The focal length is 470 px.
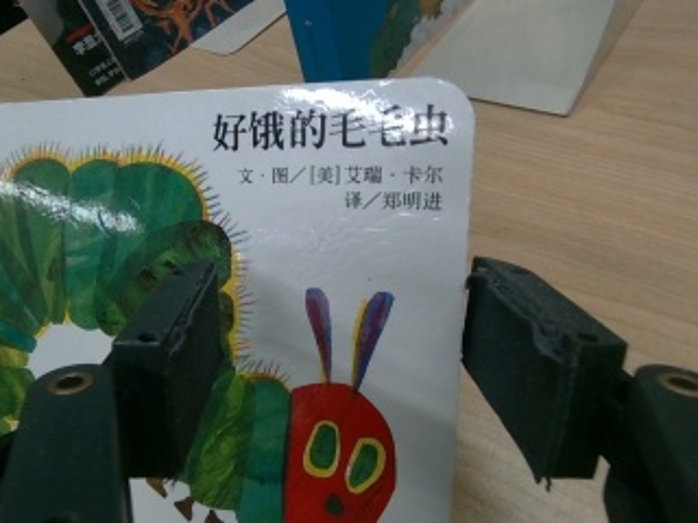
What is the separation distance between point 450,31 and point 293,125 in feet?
0.74

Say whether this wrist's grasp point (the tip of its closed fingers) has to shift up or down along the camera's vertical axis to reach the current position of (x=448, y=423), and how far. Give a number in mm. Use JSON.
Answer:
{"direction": "down", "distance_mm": 23}

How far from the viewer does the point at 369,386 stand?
9.5 cm

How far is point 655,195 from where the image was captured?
191 millimetres

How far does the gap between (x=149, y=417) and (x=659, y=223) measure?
187 millimetres

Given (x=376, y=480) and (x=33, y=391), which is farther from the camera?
(x=376, y=480)

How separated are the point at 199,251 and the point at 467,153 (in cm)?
5.6

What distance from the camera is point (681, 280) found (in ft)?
0.55

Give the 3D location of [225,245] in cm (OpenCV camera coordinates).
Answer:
(-2.6, -0.3, 9.6)

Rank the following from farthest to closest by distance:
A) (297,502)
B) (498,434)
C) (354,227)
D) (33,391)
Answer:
(498,434), (297,502), (354,227), (33,391)

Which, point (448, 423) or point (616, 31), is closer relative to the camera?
point (448, 423)

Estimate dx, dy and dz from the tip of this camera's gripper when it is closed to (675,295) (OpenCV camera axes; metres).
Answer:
(0.109, 0.003, 0.053)

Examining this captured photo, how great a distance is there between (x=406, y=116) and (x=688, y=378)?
0.06 meters

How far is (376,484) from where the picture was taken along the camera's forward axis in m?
0.10

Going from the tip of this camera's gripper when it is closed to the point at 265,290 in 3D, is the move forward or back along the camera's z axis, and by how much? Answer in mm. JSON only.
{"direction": "back", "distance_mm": 17}

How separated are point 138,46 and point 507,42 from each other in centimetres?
24.0

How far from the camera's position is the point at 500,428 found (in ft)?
0.48

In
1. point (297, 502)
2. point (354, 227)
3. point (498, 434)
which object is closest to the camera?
point (354, 227)

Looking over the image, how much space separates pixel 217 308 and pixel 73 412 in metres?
0.04

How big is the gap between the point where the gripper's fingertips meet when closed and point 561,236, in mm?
111

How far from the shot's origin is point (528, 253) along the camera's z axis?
0.603 ft

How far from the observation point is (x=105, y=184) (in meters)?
0.11

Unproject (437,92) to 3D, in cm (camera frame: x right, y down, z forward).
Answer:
(1.6, -3.0, 8.7)

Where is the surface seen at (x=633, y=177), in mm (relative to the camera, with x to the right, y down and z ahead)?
(111, -33, 198)

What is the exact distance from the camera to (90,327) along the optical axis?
11.5 centimetres

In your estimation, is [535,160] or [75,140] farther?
[535,160]

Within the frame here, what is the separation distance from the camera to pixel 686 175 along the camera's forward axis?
195 millimetres
